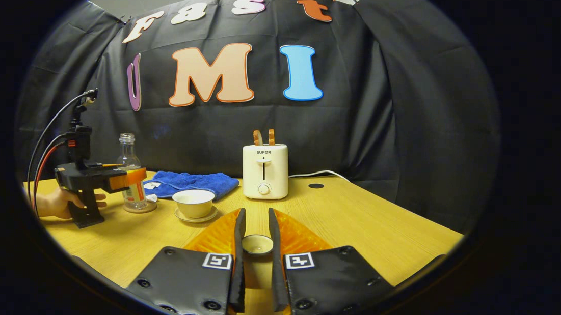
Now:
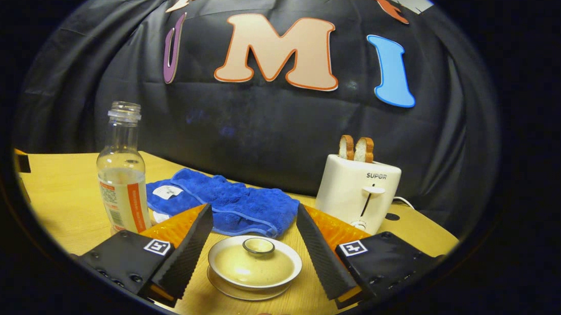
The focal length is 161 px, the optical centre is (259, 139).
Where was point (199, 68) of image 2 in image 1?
[157, 97]
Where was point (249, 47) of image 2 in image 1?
[189, 77]
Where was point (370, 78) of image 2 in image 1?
[280, 83]
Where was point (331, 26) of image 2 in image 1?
[249, 47]
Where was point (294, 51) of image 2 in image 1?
[220, 75]
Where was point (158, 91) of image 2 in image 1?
[128, 117]
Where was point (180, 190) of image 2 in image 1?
[159, 183]
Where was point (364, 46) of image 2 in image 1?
[276, 57]
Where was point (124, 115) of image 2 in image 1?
[127, 139]
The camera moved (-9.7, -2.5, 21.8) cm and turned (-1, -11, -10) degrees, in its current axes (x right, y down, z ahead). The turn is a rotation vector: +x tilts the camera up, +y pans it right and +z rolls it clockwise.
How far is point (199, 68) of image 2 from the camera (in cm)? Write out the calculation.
Match in image 1: (157, 97)
Lens distortion: too large to triangulate
Estimated depth ≈ 51.1 cm
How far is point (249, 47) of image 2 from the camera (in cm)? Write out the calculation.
Match in image 1: (189, 77)
Lens distortion: too large to triangulate
Estimated depth ≈ 45.3 cm
